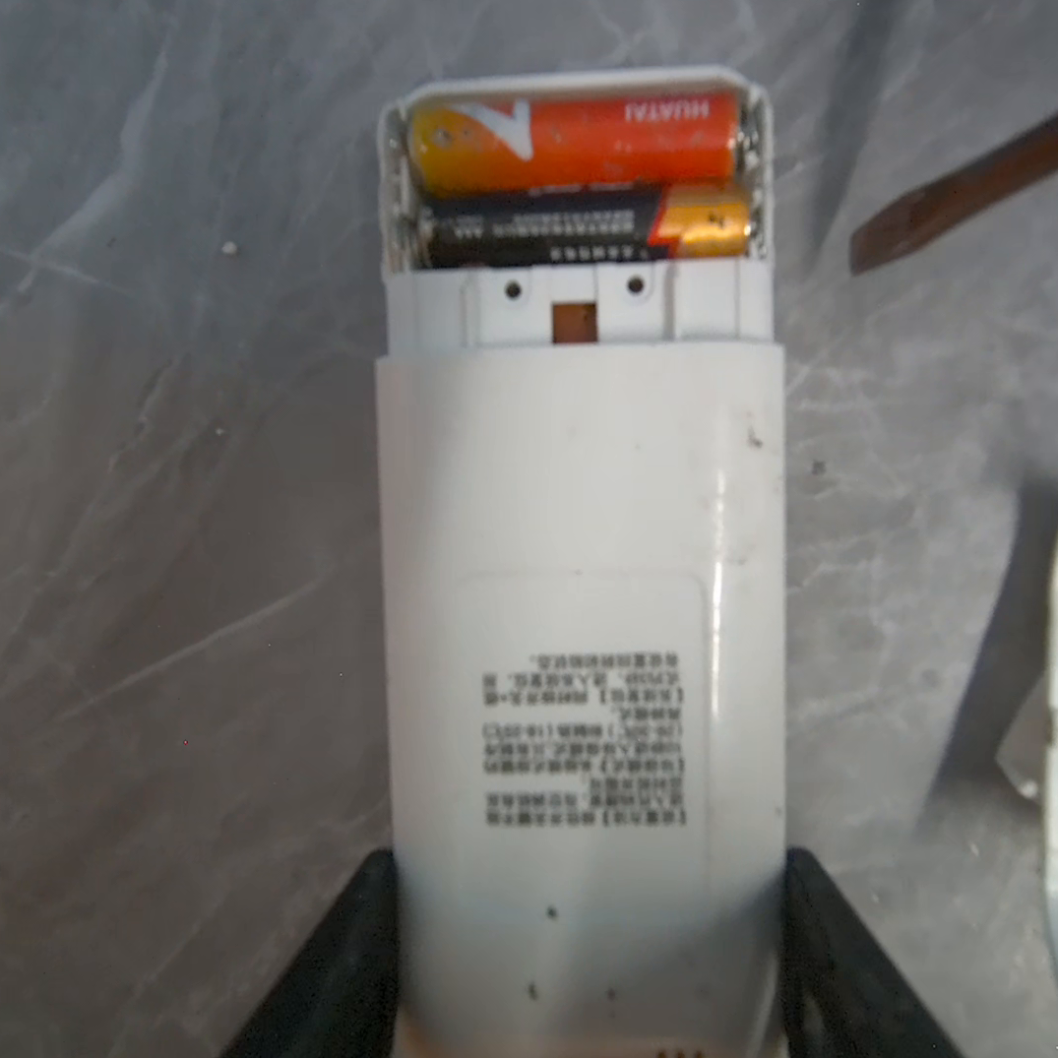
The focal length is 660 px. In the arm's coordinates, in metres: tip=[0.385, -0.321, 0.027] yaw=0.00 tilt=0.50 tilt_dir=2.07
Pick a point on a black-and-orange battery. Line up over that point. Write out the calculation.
Black-and-orange battery: pixel (690, 220)
Spot straight below the gripper: (586, 893)
Offset right in the image: about 0.015 m
Offset up in the image: about 0.087 m
Image right, in the arm's axes = (cos(yaw), sin(yaw)) = (cos(0.00), sin(0.00)) = (1.000, 0.000)
Image up, in the arm's axes = (-sin(yaw), cos(yaw)) = (0.000, 1.000)
Move = offset right * image right + offset up * image up = 0.015 * (1.000, 0.000) + 0.087 * (0.000, 1.000) = (0.015, 0.087) m
New position = tip + move = (0.385, -0.321) + (0.015, 0.087) = (0.400, -0.234) m
Distance to move = sqrt(0.015^2 + 0.087^2) = 0.088 m
Lined up already (within 0.02 m)? 0.088 >= 0.02, so no
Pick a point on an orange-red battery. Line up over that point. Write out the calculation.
Orange-red battery: pixel (663, 139)
Spot straight below the gripper: (586, 893)
Offset right in the image: about 0.012 m
Offset up in the image: about 0.097 m
Image right, in the arm's axes = (cos(yaw), sin(yaw)) = (cos(0.00), sin(0.00)) = (1.000, 0.000)
Image up, in the arm's axes = (-sin(yaw), cos(yaw)) = (0.000, 1.000)
Move = offset right * image right + offset up * image up = 0.012 * (1.000, 0.000) + 0.097 * (0.000, 1.000) = (0.012, 0.097) m
New position = tip + move = (0.385, -0.321) + (0.012, 0.097) = (0.397, -0.224) m
Distance to move = sqrt(0.012^2 + 0.097^2) = 0.098 m
Lined up already (within 0.02 m)? 0.098 >= 0.02, so no
